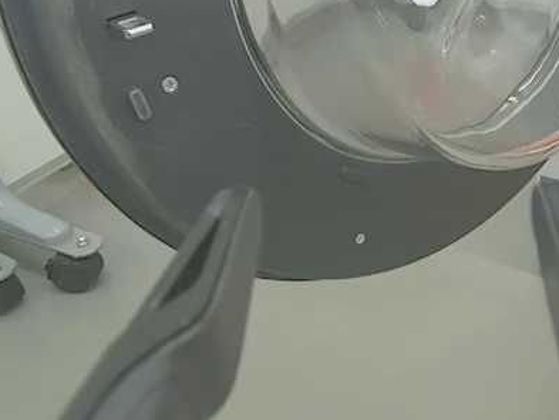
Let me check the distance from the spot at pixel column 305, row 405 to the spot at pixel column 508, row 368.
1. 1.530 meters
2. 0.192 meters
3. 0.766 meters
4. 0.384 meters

2

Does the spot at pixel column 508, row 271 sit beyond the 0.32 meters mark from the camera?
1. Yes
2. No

1

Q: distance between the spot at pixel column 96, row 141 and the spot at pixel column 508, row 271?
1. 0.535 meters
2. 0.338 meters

1

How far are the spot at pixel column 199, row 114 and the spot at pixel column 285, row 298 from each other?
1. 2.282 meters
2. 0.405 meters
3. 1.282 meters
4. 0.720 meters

2

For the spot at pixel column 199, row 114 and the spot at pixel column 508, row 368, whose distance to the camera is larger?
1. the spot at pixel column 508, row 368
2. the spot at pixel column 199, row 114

1

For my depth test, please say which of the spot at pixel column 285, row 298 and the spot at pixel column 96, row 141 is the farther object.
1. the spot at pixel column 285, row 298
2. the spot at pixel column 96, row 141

1

